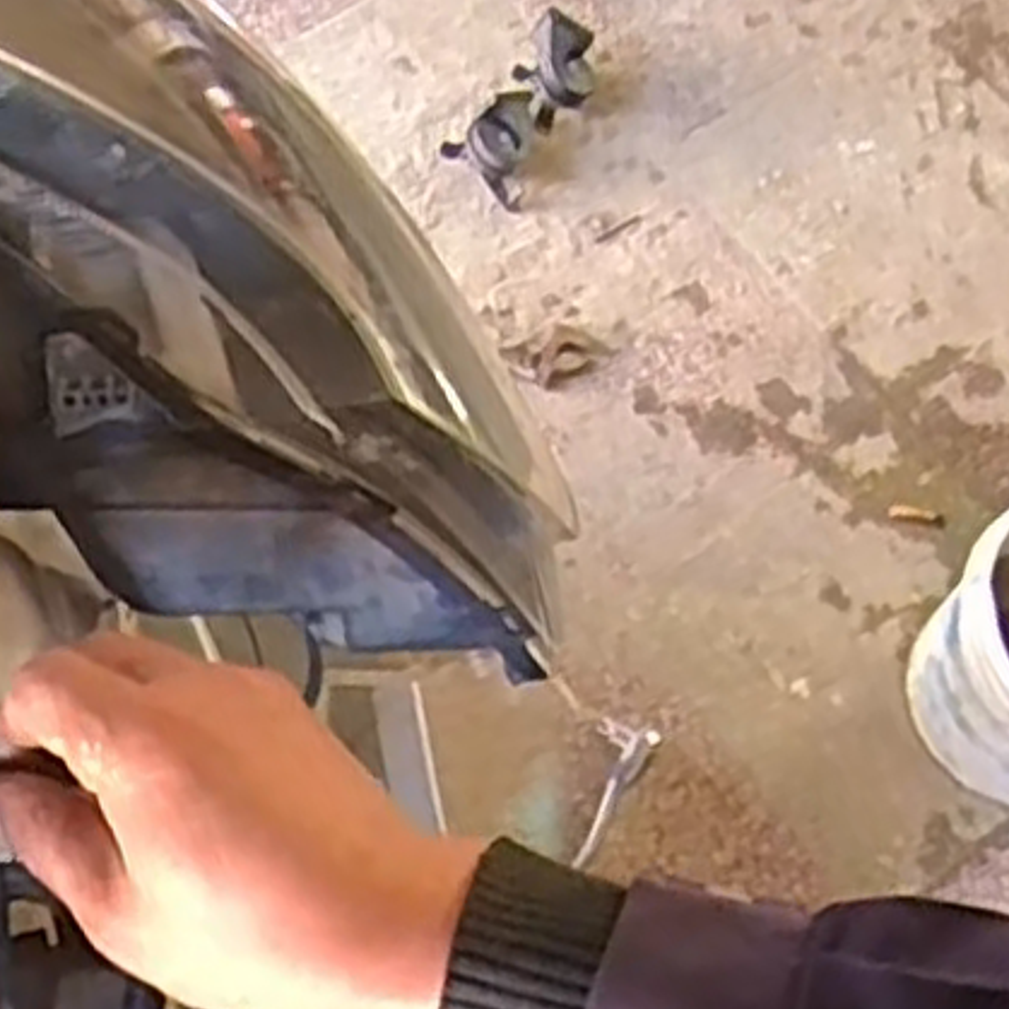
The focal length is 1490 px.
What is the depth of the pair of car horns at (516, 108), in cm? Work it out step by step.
Edge pixels: (593, 31), (479, 176)
Physical size ~ 21.7 cm
Size in pixels = sqrt((593 - 479)**2 + (176 - 31)**2) = 184 px
Depth = focal length * physical size / size in pixels = 1490 * 21.7 / 184 = 175.7 cm
